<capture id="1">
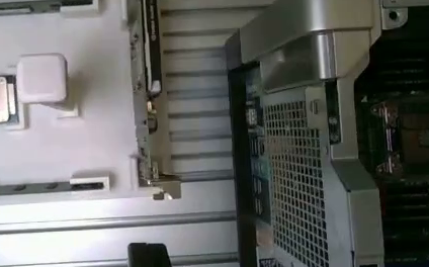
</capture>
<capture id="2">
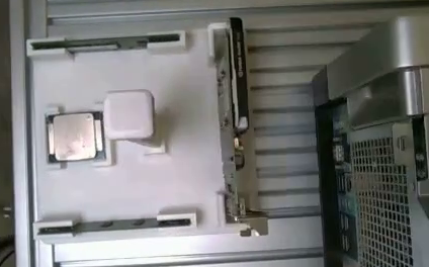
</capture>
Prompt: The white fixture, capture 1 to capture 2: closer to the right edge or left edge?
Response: right edge

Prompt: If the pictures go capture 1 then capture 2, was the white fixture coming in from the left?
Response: yes

